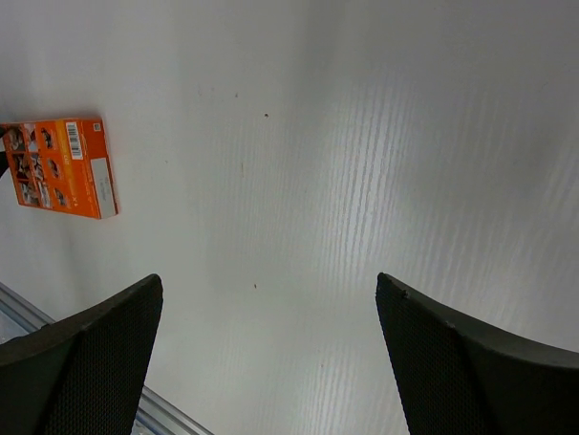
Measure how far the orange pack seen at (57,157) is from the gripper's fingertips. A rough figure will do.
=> 33 cm.
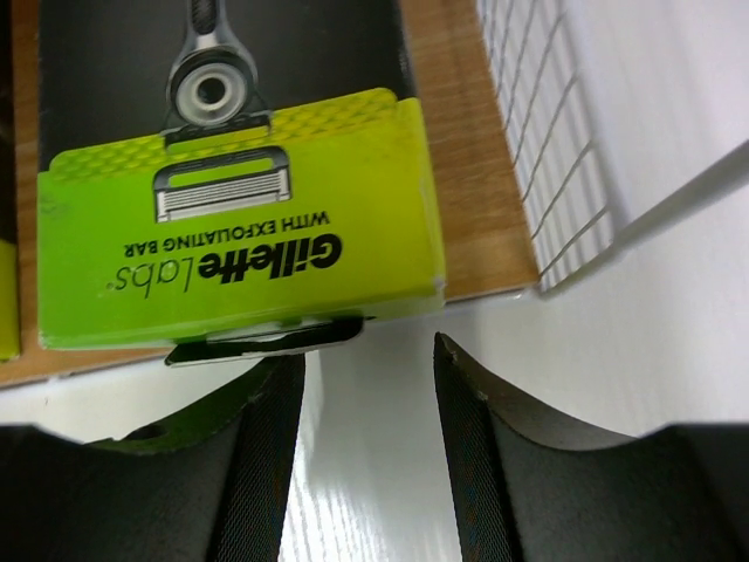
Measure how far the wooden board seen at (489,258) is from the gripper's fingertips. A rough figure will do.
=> 5 cm.
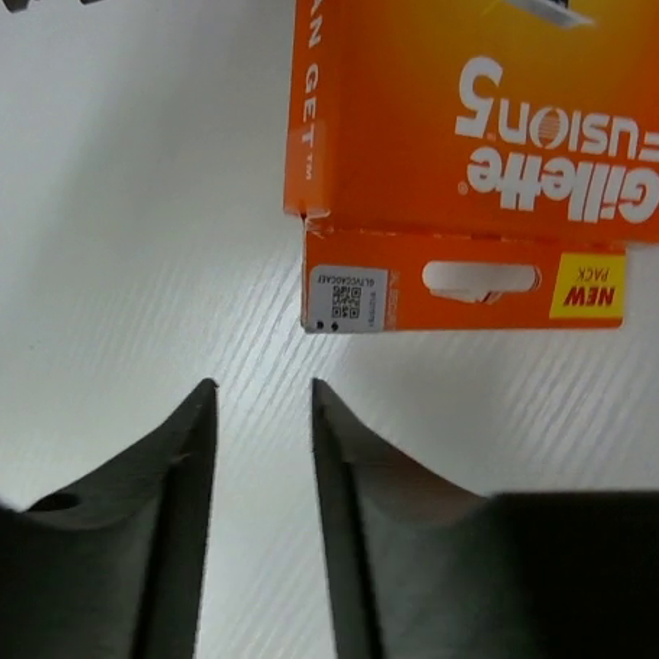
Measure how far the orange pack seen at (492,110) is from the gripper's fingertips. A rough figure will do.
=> 9 cm.
